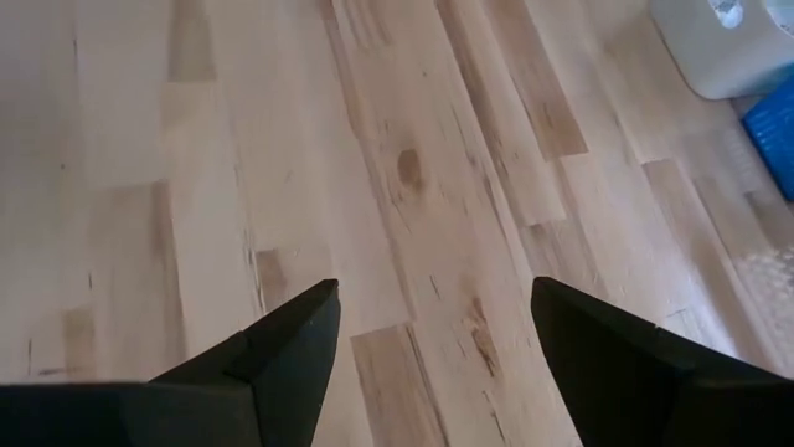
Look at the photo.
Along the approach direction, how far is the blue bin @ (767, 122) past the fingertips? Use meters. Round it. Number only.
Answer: 0.27
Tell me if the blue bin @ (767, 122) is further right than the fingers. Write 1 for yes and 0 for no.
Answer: 1
